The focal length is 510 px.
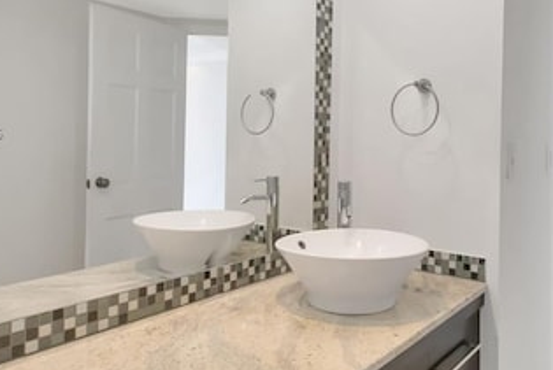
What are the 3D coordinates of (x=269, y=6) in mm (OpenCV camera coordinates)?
(-19, -623, 1715)

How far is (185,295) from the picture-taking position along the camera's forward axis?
152cm

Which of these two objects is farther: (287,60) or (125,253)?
(287,60)

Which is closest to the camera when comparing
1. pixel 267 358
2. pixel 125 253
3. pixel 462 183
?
pixel 267 358

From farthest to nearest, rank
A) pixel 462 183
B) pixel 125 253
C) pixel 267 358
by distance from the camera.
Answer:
pixel 462 183
pixel 125 253
pixel 267 358

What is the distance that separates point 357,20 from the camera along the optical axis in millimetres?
1937

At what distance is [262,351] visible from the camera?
1189 millimetres

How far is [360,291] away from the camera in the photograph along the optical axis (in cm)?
136

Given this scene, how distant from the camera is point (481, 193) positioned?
1.65 meters

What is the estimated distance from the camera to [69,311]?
1.27 meters

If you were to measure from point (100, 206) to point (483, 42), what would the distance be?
128cm

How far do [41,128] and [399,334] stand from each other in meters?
0.99

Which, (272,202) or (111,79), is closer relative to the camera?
(111,79)

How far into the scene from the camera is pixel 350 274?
133 cm

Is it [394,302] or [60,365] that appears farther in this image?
[394,302]

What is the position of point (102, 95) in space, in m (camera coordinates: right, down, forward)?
(-0.44, -0.24, 1.35)

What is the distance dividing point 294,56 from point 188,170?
0.61m

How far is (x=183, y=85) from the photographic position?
4.93 feet

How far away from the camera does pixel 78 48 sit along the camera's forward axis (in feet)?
4.22

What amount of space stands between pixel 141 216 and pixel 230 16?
67cm

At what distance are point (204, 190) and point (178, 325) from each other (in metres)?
0.41

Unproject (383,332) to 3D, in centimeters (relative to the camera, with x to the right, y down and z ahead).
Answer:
(27, 37, 129)

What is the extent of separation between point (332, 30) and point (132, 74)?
0.89 meters
